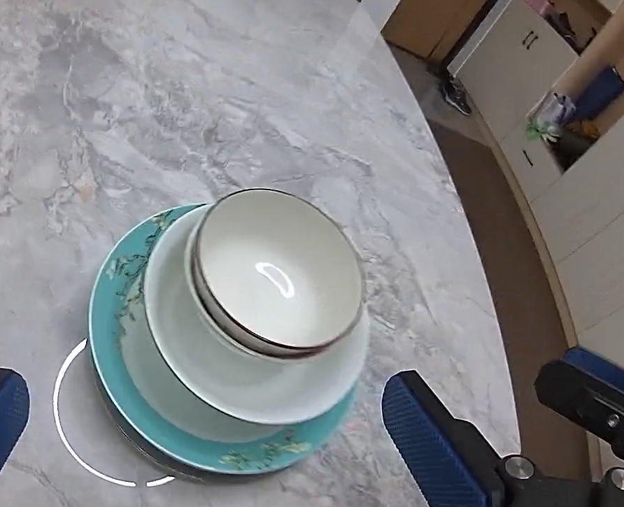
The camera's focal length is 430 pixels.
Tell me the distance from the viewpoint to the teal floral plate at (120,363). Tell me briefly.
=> Its depth is about 0.241 m.
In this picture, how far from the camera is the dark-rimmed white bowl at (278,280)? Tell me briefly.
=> Around 0.269 m.
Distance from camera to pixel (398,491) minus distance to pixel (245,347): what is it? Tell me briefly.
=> The gap is 0.102 m.
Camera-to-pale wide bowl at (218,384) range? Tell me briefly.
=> 0.233 m.
